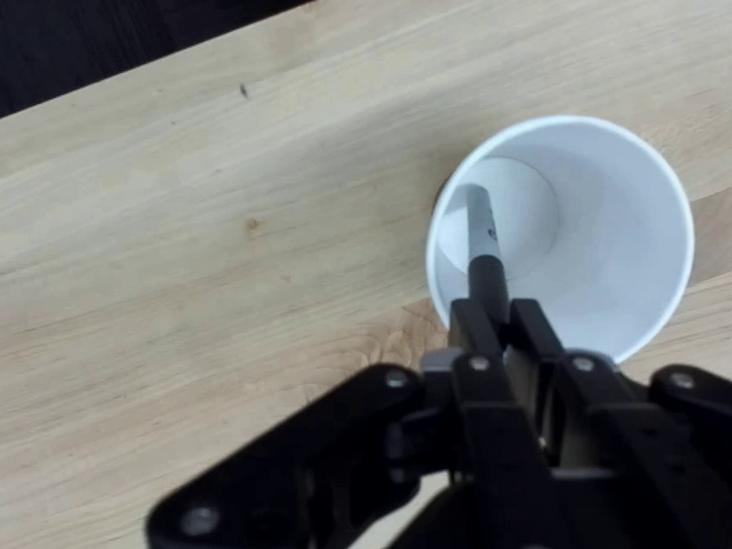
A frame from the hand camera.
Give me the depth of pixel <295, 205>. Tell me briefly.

Depth: 29.8 centimetres.

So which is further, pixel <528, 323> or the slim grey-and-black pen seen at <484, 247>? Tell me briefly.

The slim grey-and-black pen seen at <484, 247>.

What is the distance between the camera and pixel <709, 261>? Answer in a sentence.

It's roughly 30.4 centimetres from the lens.

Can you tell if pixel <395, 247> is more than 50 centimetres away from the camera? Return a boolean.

False

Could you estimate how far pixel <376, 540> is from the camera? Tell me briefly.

Somewhere near 11.5 centimetres.

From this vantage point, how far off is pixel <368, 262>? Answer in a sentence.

That's 30.4 centimetres.

